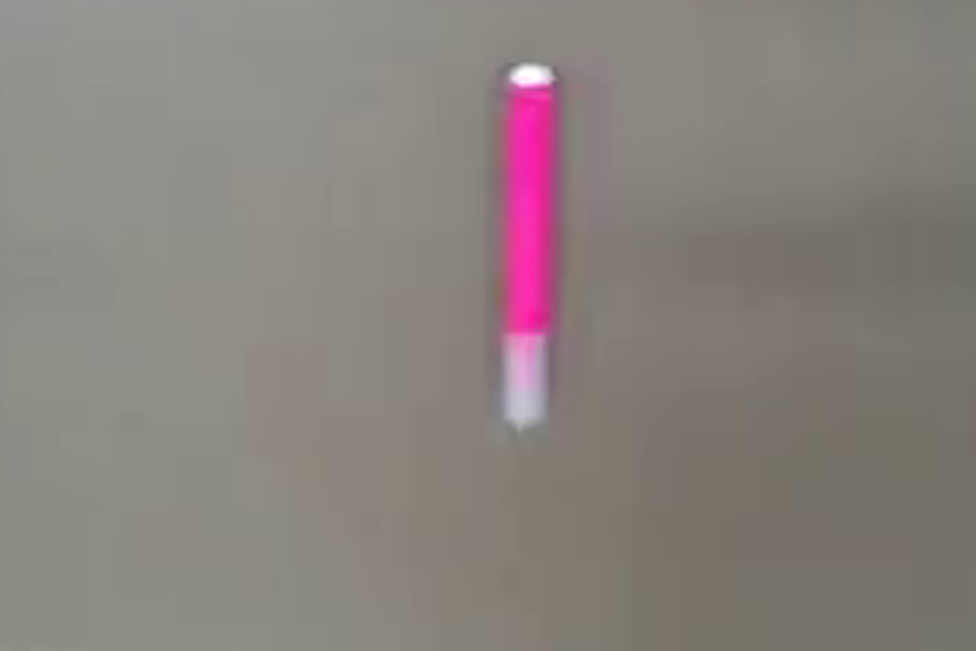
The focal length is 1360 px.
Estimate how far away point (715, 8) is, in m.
0.473
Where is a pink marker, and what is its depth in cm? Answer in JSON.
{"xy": [533, 89], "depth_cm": 47.3}
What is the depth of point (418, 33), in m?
0.478
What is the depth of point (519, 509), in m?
0.528
